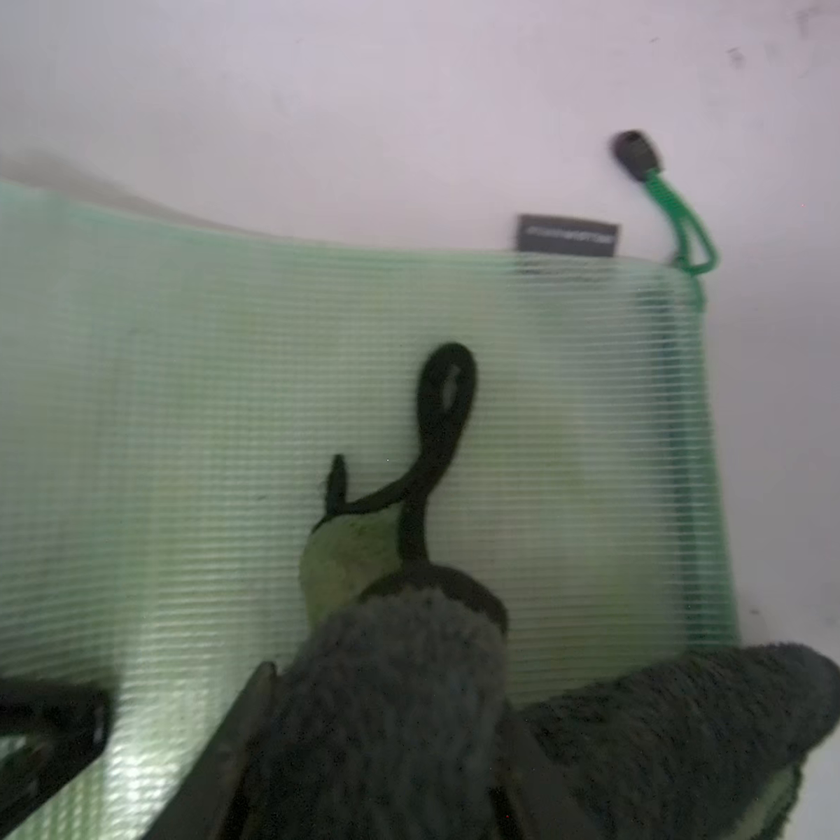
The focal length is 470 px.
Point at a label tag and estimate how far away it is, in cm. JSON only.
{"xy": [549, 234], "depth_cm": 16.7}
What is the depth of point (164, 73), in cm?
16.4
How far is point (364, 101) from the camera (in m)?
0.171
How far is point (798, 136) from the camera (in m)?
0.192
